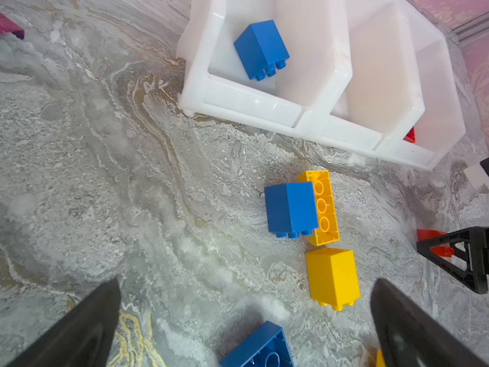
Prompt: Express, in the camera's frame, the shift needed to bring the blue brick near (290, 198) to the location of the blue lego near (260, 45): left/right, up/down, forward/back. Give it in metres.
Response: Left: 0.025 metres, up: 0.126 metres and forward: 0.016 metres

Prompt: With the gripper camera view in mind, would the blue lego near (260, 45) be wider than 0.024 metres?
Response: Yes

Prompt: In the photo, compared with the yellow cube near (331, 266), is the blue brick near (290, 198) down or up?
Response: Up

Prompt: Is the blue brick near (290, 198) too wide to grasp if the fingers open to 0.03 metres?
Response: Yes

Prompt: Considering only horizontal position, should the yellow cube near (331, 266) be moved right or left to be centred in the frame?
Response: Left

